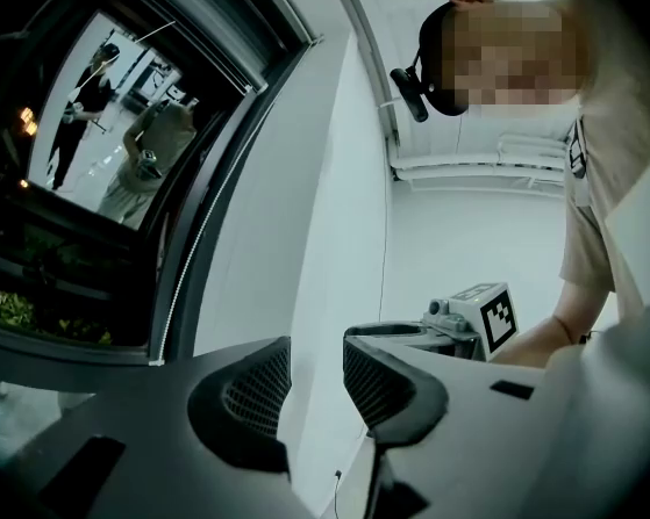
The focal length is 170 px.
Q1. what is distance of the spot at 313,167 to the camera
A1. Roughly 27.0 centimetres

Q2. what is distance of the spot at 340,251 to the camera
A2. Roughly 34.4 centimetres

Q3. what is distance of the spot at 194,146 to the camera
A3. Roughly 41.6 centimetres

